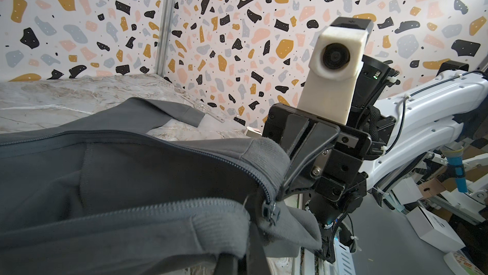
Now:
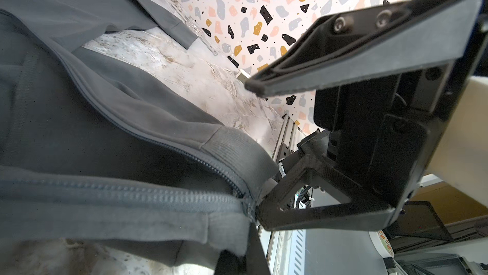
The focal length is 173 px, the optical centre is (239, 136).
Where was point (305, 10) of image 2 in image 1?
[288, 63]
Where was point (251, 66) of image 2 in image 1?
[256, 119]
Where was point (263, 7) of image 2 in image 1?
[253, 72]
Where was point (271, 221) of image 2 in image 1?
moved
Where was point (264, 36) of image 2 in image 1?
[261, 92]
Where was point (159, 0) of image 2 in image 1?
[172, 97]
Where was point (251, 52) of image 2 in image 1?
[253, 108]
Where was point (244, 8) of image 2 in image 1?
[237, 78]
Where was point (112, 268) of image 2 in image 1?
out of view
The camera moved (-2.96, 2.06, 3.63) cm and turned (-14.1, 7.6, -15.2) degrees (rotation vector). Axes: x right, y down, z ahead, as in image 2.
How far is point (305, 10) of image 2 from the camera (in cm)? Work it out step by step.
Same point in image 1: (288, 63)
Lens distortion: small, but non-square pixels can throw off triangulation
Depth by eye ≈ 56.1 cm
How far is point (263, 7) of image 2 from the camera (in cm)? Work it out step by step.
Same point in image 1: (253, 72)
Lens distortion: small, but non-square pixels can throw off triangulation
Depth by eye ≈ 58.9 cm
